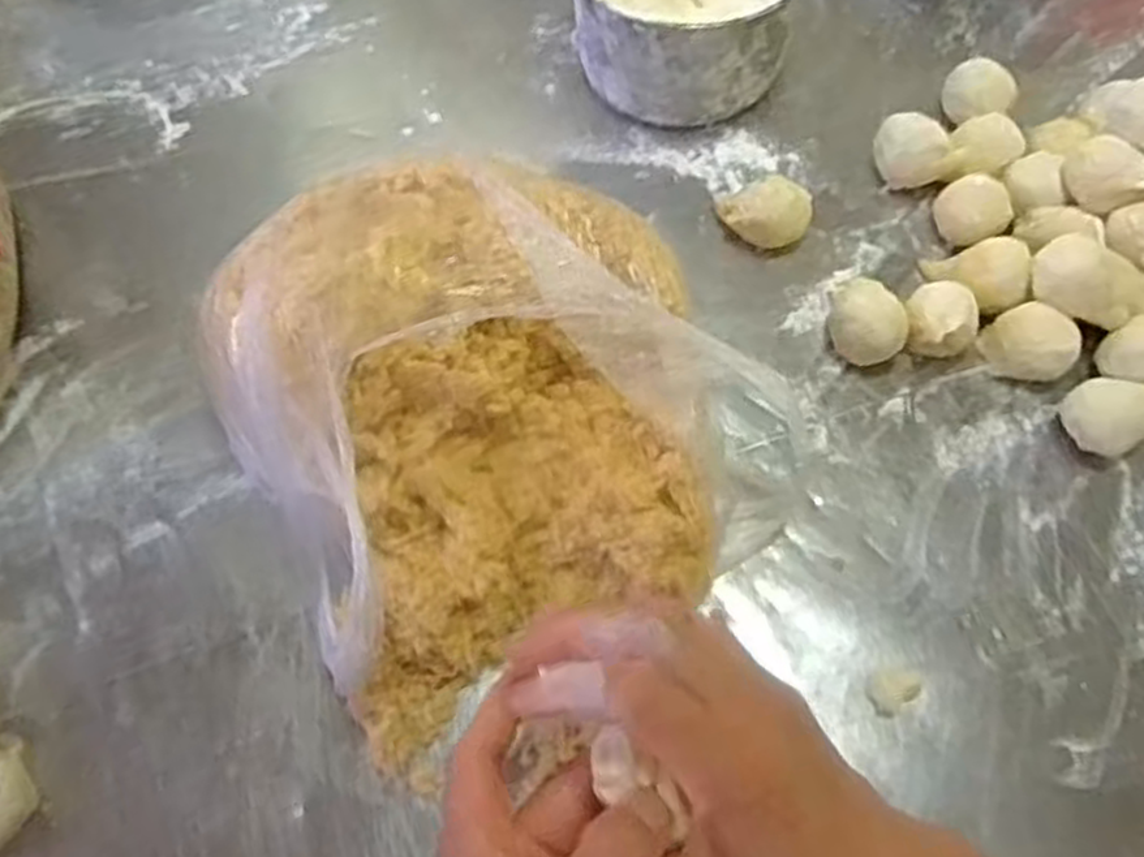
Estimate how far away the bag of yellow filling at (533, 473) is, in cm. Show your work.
Opposite edges: (375, 166), (687, 603)
Actual size ≈ 26.3 cm
Size in pixels = √((687 - 375)² + (603 - 166)²) = 537 px
Focal length ≈ 990 px
Depth = focal length · actual size / size in pixels = 990 · 26.3 / 537 = 48.5 cm
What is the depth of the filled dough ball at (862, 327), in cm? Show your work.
Opposite edges: (865, 277), (865, 367)
Actual size ≈ 5.0 cm
Size in pixels = 367 - 277 = 90 px
Depth = focal length · actual size / size in pixels = 990 · 5.0 / 90 = 55.0 cm
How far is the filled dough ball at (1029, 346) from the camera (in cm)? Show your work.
Opposite edges: (976, 342), (1082, 342)
Actual size ≈ 5.9 cm
Size in pixels = 1082 - 976 = 106 px
Depth = focal length · actual size / size in pixels = 990 · 5.9 / 106 = 55.1 cm
